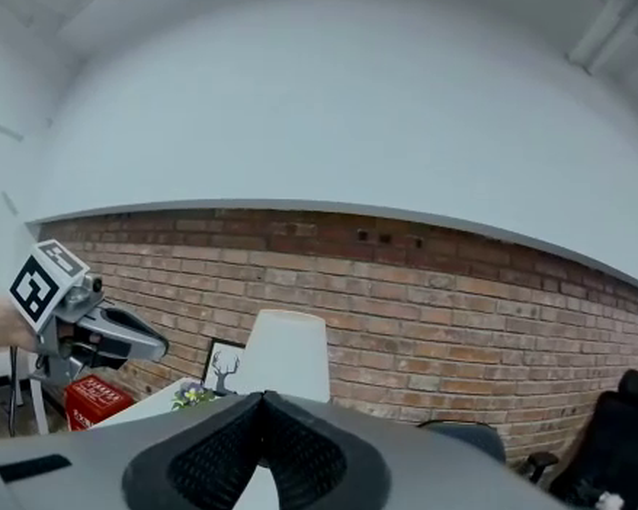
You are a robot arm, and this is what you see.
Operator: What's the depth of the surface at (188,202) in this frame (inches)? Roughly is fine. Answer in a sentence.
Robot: From where the picture was taken, the surface at (188,202) is about 27 inches away.
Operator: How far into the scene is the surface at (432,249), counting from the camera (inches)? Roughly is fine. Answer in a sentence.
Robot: The camera is separated from the surface at (432,249) by 30 inches.
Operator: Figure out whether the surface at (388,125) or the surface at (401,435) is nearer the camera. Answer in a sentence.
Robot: Of the surface at (401,435) and the surface at (388,125), the shallower in depth is the surface at (401,435).
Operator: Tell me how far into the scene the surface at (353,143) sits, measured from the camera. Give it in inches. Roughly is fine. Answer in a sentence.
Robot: The surface at (353,143) lies at roughly 26 inches from the camera.
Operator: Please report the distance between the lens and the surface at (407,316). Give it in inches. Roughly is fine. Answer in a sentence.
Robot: The estimated depth of the surface at (407,316) from the camera is 28 inches.
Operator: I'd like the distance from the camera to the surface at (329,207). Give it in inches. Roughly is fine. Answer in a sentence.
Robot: Looking through the camera, the surface at (329,207) is about 27 inches away.
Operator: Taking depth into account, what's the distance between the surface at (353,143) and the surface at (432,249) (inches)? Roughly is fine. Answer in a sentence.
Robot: The actual distance between the surface at (353,143) and the surface at (432,249) is close to 17 inches.
